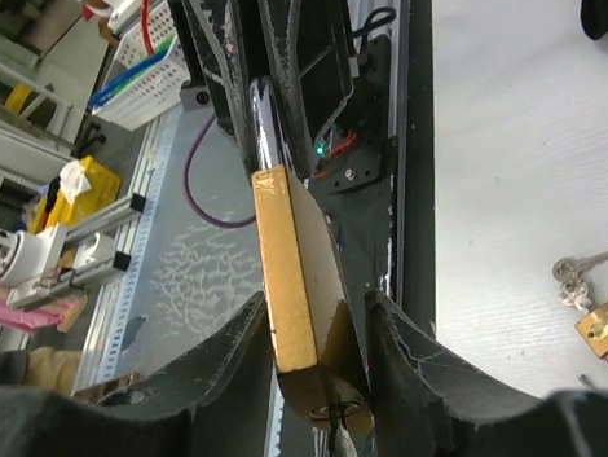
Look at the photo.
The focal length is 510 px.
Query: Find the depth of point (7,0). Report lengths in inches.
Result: 192.3 in.
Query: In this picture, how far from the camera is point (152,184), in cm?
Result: 88.1 cm.
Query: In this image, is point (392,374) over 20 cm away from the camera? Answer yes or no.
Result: No.
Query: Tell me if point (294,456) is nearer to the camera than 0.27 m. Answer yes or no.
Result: No.
